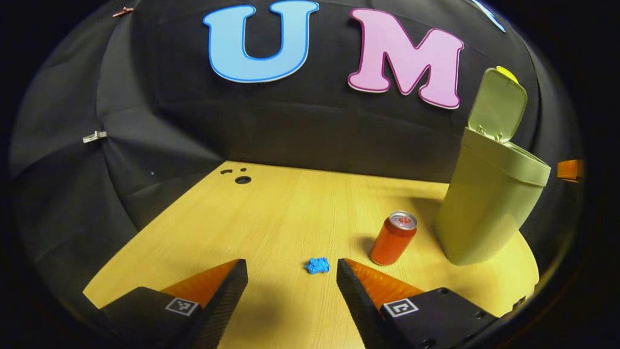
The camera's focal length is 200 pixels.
1. How far from the camera would you say the surface at [273, 106] is? Roughly is fine.
50 cm
2. Point to the small blue crumpled paper. (Use "not visible" if it's out of view.)
[318, 265]
3. Find the depth of the surface at [353, 303]. Roughly is fine.
10 cm
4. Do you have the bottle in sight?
no
5. What's the 3D distance the wooden table @ [291, 208] to the surface at [227, 63]? Roughly is fine. (Use "not visible" if it's out of view.)
49 cm
